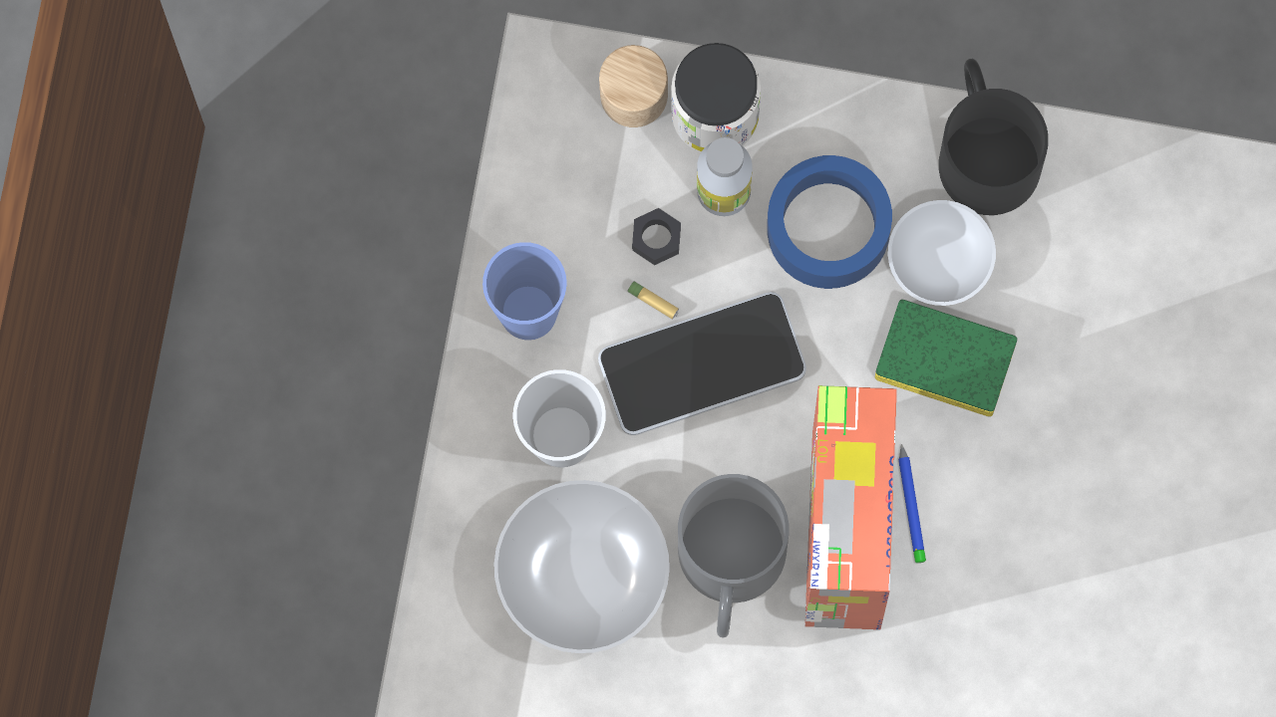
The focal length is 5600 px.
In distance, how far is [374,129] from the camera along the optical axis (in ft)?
17.512

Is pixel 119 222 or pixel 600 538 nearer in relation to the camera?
pixel 600 538

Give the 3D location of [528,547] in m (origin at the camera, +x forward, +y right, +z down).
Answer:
(4.561, -0.089, 0.154)

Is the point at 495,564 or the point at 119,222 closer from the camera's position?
the point at 495,564

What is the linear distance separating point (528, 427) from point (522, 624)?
16.4 cm

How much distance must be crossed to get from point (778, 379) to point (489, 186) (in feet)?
0.948

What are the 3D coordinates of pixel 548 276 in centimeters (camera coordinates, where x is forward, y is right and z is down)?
(455.9, -7.3, -6.7)

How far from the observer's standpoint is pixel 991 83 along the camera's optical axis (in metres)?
5.342

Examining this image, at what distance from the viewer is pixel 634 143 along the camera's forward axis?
4638 millimetres

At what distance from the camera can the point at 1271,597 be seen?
14.961 feet

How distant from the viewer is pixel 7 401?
4.408 meters

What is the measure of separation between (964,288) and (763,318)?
0.167 m

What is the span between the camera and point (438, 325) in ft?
17.388

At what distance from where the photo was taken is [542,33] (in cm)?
465.7

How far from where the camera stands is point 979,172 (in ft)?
15.180

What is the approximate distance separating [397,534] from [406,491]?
0.042 metres
